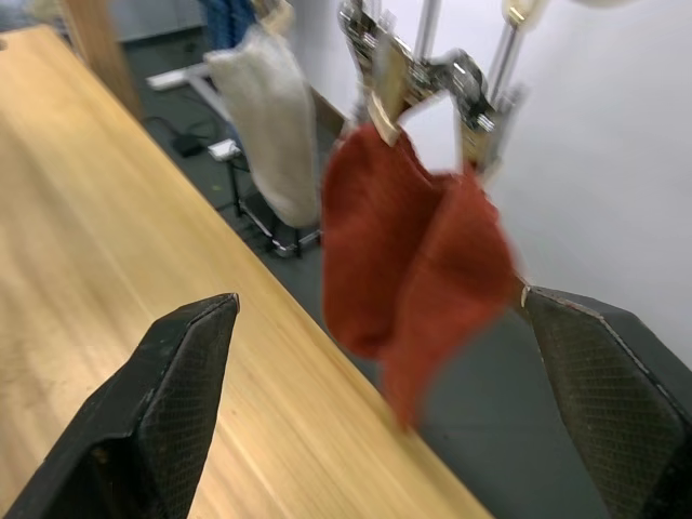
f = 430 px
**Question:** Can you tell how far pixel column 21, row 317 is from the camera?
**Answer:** Looks like 13.3 in.

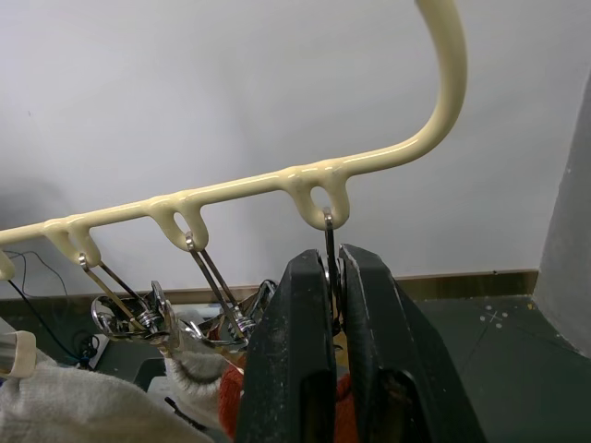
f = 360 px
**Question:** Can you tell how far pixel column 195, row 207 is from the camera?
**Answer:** Looks like 5.0 in.

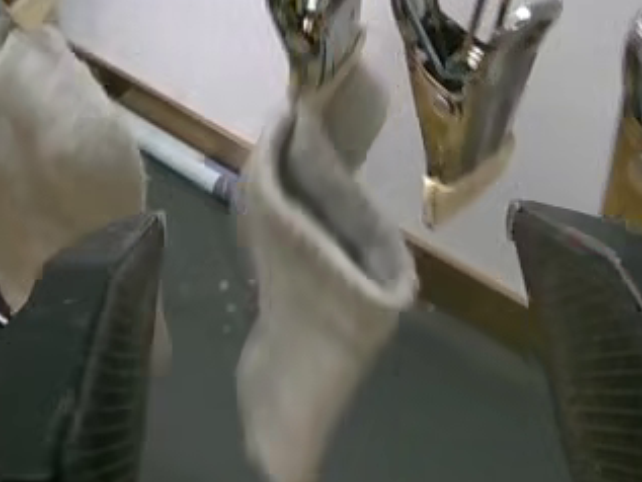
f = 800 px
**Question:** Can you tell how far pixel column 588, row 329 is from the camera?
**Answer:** Looks like 3.2 in.

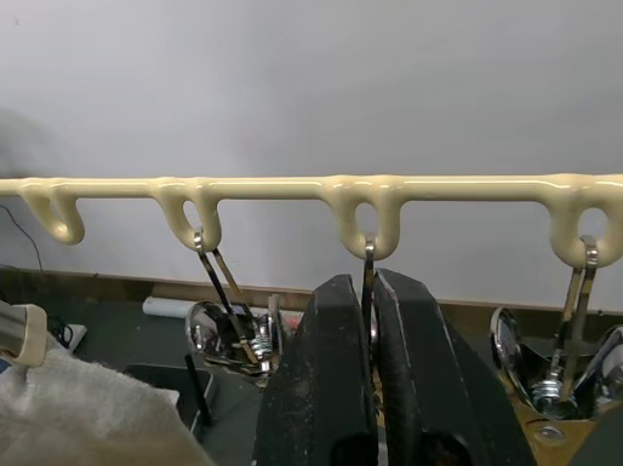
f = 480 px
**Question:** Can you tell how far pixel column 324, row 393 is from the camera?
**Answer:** Looks like 2.5 in.

